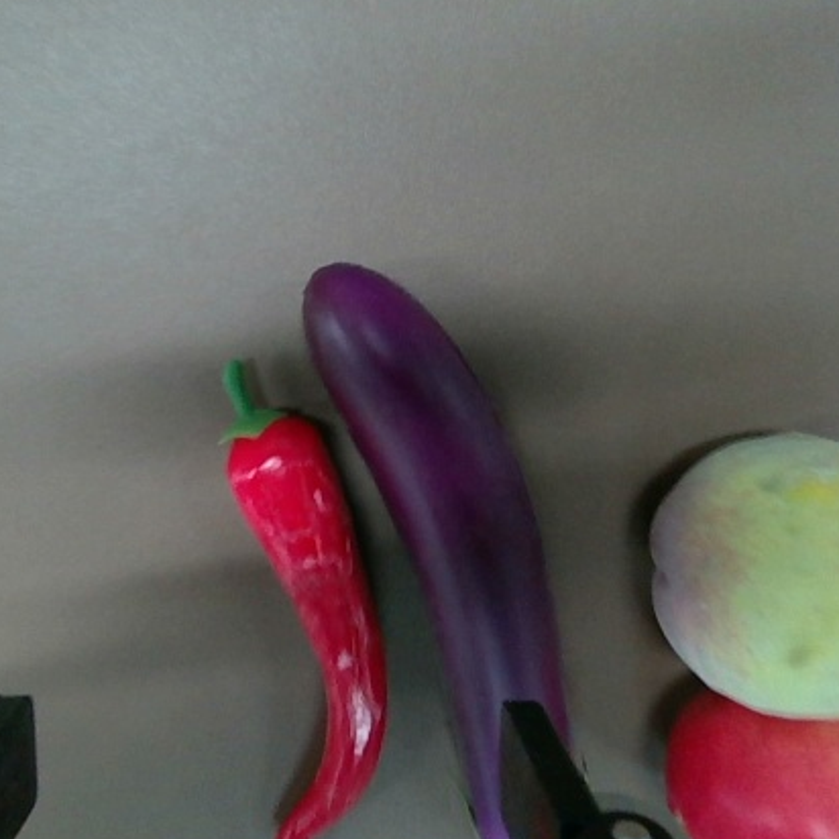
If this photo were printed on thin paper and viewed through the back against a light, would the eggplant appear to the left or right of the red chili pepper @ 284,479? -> left
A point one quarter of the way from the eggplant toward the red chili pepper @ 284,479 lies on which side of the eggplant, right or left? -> left
